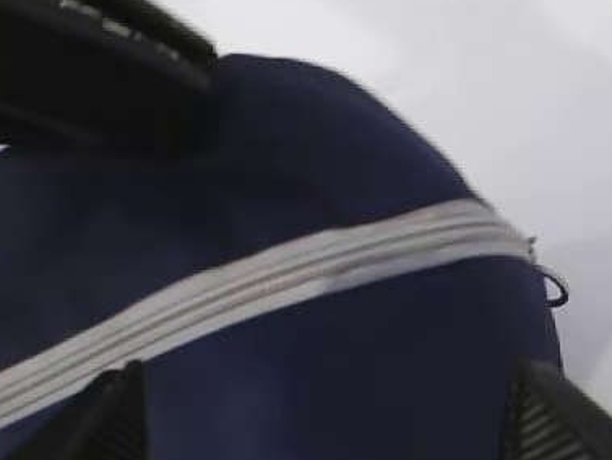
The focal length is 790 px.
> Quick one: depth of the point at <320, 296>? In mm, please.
160 millimetres
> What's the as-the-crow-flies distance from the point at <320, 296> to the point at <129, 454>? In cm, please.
6.0 centimetres
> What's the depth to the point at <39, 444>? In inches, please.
3.6 inches
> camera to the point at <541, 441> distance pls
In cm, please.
10.0 centimetres
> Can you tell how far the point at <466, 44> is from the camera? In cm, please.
52.1 centimetres
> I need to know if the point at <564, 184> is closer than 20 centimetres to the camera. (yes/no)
no
